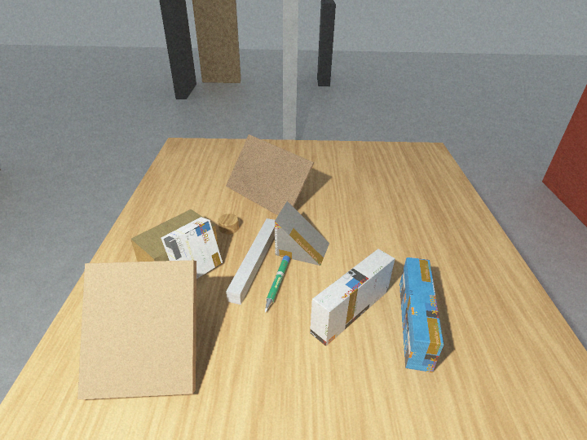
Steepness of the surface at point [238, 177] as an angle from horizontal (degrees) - 53°
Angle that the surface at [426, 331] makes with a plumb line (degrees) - 90°
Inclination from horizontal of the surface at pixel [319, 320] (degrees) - 90°
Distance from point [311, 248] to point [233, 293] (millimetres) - 150 millimetres
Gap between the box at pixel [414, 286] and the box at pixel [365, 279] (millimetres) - 19 millimetres
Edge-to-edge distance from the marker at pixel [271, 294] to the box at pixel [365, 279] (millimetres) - 67 millimetres
